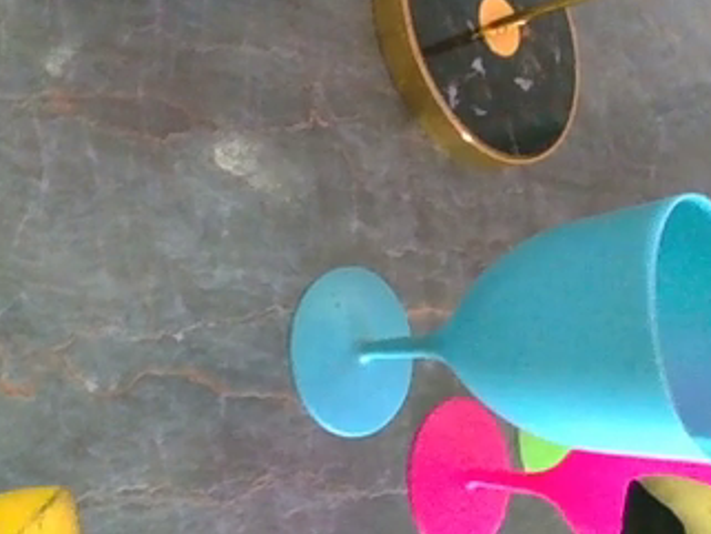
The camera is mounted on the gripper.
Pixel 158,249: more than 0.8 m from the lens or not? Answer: no
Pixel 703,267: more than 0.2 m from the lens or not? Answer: yes
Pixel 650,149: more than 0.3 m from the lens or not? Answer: yes
